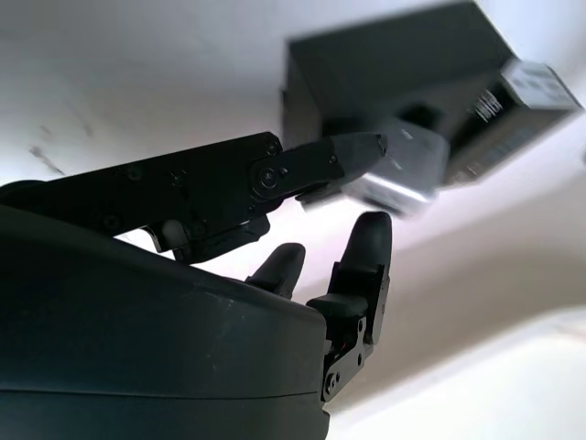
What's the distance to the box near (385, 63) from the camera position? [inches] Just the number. 5.4
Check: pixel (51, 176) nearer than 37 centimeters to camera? yes
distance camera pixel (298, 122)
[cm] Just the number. 15.8
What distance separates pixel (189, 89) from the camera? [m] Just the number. 0.141
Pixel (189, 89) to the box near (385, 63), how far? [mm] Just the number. 77
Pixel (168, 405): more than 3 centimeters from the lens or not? yes
